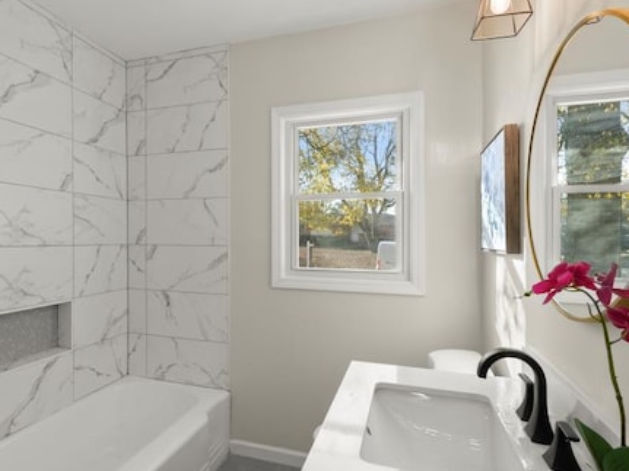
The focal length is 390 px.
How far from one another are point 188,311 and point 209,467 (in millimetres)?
916

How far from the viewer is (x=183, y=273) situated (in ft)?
8.38

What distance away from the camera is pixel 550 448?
37.2 inches

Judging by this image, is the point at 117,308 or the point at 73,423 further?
the point at 117,308

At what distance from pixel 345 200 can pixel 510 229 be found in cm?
113

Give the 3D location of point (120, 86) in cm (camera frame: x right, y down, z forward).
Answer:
(-135, -104, 258)

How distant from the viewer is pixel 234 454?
2453mm

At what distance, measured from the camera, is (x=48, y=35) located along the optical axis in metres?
2.03

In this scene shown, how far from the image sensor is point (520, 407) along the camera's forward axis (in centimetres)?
117

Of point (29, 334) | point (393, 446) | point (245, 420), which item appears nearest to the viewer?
point (393, 446)

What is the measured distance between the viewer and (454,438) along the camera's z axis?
4.14 ft

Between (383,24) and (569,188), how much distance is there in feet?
5.39

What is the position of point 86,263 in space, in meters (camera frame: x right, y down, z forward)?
(-1.42, 0.17, 2.30)

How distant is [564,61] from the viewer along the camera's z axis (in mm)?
1095

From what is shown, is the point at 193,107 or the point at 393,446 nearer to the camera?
the point at 393,446

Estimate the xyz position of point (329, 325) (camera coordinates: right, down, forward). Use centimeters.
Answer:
(7, 53, 235)

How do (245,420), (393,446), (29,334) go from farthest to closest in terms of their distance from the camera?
1. (245,420)
2. (29,334)
3. (393,446)

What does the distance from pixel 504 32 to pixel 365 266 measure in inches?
53.3

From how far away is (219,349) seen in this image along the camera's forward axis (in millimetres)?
2497

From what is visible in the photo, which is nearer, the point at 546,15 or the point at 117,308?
the point at 546,15

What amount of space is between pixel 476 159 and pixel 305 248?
3.57ft

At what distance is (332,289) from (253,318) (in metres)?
0.54

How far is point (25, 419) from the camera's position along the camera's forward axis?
1907mm
